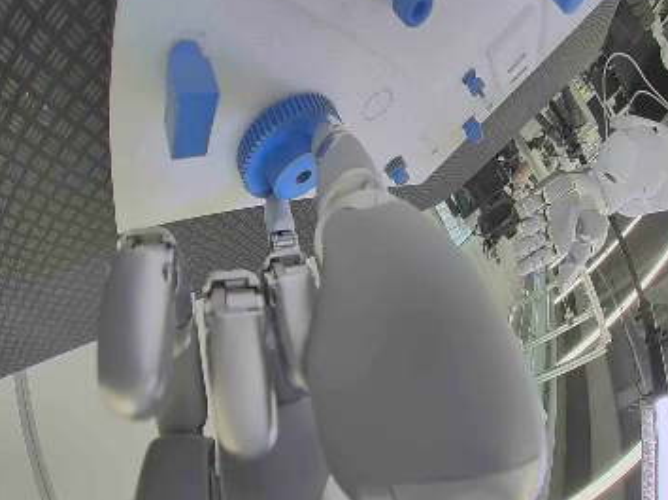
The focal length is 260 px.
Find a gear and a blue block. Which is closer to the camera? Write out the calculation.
Gear: at (276, 150), depth ≈ 11.7 cm
Blue block: at (191, 97), depth ≈ 5.6 cm
Compare the depths: 5.6 < 11.7
Answer: blue block
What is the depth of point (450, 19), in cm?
12.1
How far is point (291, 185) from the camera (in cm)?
13.2
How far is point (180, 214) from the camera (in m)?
0.130
